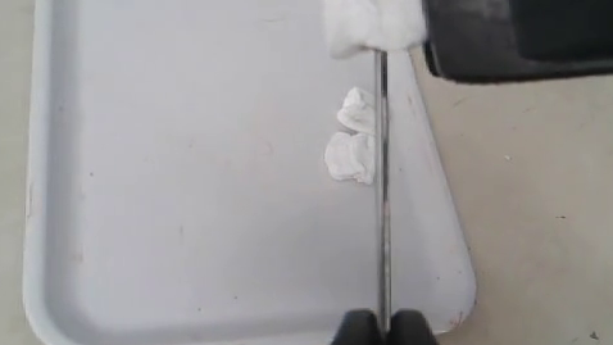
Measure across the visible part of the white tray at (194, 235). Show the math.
Actual size ≈ 13.4 cm
Edge pixels: (31, 137), (327, 137)
Size in the image = 327 - 31 = 296 px
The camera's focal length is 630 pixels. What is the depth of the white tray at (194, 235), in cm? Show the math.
Depth = focal length · actual size / size in the image = 630 · 13.4 / 296 = 28.5 cm
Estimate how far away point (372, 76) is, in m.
0.37
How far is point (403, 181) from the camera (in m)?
0.34
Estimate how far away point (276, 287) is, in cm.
27.6
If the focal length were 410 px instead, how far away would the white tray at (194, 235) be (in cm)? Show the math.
Depth = focal length · actual size / size in the image = 410 · 13.4 / 296 = 18.6 cm
